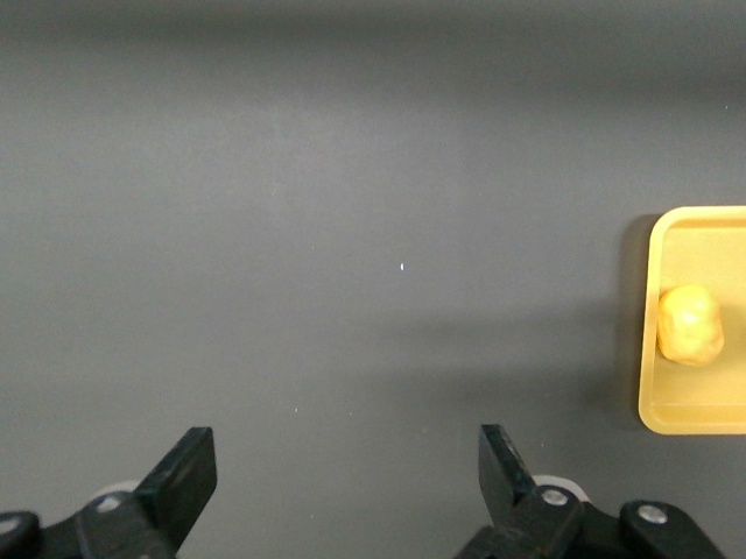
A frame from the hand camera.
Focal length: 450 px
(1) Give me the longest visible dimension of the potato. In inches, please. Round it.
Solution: around 3 in
